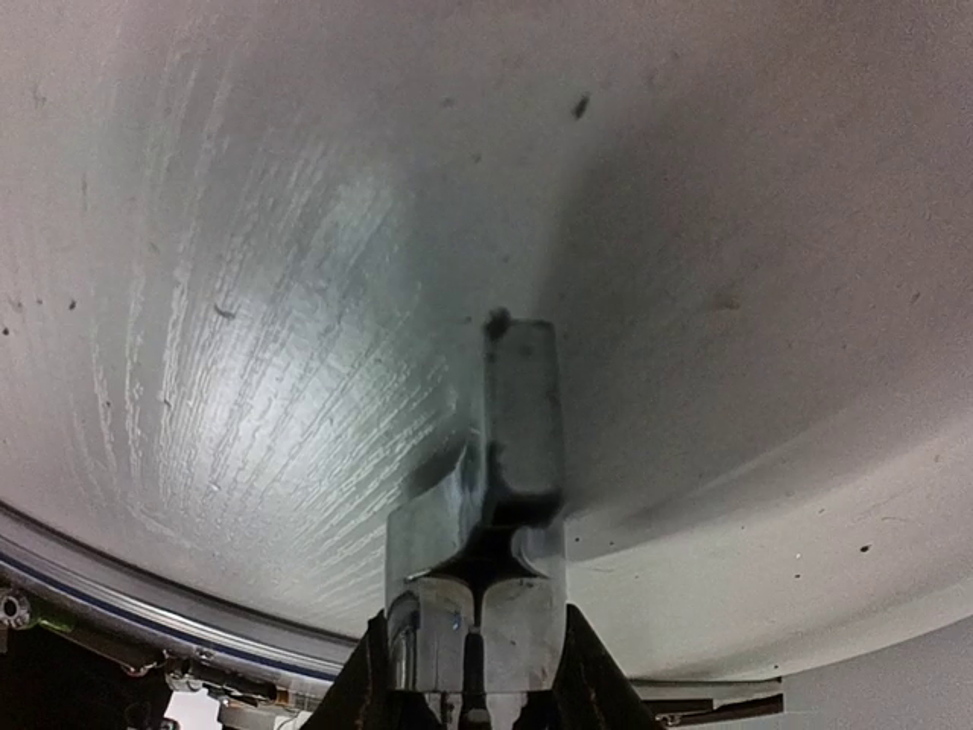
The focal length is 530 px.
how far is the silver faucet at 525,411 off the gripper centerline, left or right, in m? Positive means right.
0.003
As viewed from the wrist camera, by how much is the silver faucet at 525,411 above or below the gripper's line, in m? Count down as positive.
-0.057
